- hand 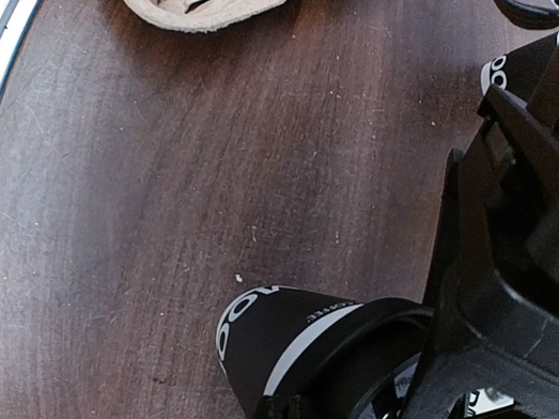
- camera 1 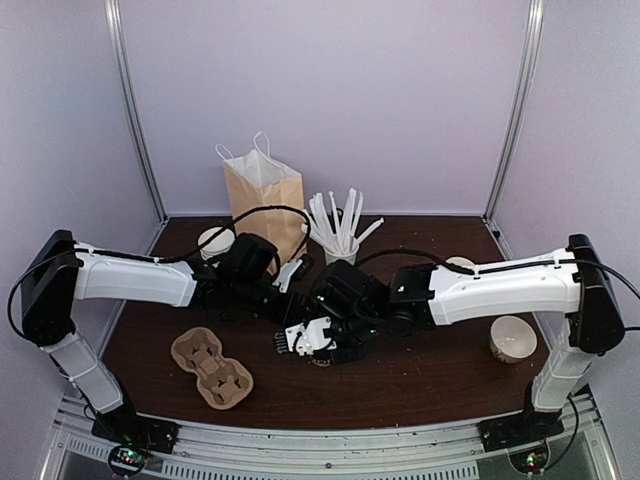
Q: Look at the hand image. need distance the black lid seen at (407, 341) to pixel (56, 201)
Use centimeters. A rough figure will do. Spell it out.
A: Seventeen centimetres
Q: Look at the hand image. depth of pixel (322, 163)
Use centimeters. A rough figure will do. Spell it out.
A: Twenty-three centimetres
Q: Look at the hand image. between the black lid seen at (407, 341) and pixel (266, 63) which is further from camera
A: Pixel (266, 63)
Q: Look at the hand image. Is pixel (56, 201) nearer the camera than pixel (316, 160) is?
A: Yes
